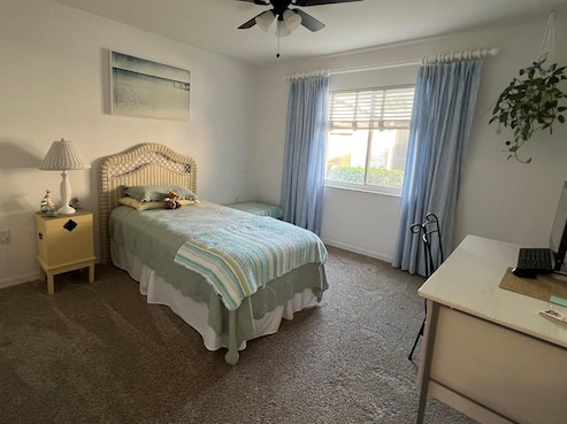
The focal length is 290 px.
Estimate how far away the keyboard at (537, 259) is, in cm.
158.7
